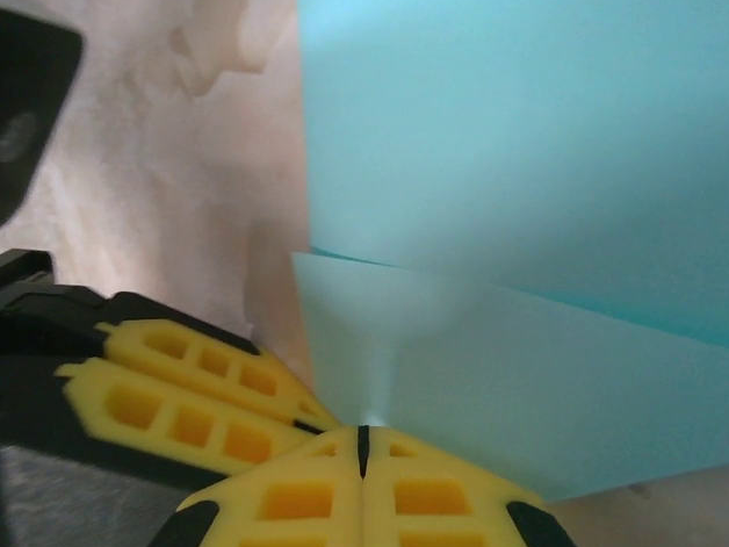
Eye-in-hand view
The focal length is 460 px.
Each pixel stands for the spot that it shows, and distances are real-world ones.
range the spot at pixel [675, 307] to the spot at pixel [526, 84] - 3.8 centimeters.
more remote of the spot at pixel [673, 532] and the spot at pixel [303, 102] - The spot at pixel [303, 102].
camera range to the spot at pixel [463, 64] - 7.5 centimeters.
